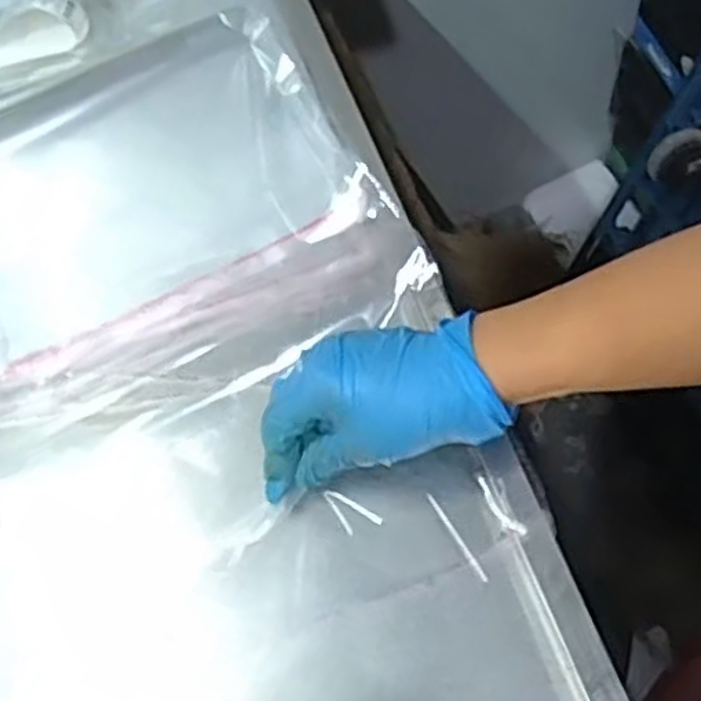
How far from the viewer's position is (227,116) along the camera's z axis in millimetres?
600

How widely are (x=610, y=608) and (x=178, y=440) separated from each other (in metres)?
0.853

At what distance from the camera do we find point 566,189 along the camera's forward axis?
1377mm

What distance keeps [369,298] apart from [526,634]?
208mm

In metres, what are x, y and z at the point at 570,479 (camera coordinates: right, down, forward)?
(0.292, 0.170, 1.128)

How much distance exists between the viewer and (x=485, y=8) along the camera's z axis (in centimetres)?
103.4

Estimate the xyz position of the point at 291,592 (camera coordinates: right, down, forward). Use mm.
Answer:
(-30, 127, 470)

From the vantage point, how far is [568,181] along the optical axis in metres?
1.383

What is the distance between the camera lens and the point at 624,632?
1.171 m

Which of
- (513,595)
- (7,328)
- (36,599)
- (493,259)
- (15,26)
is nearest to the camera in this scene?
(513,595)

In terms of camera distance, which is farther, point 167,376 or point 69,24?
point 69,24

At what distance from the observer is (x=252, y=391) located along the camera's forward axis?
0.527 meters

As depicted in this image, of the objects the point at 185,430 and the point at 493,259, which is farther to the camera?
the point at 493,259

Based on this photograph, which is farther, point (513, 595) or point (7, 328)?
point (7, 328)

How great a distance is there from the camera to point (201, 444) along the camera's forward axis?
51.6cm

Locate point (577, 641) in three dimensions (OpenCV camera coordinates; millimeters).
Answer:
(112, 142, 422)

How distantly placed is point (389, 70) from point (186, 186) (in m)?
0.552

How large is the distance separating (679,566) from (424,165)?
66.1 cm

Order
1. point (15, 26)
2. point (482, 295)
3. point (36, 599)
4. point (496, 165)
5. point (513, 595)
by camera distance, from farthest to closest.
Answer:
point (496, 165) → point (482, 295) → point (15, 26) → point (36, 599) → point (513, 595)

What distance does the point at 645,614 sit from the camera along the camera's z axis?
1169 mm

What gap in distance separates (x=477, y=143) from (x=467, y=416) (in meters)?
0.913

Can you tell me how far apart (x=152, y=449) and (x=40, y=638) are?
4.37 inches

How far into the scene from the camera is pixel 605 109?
126.9cm
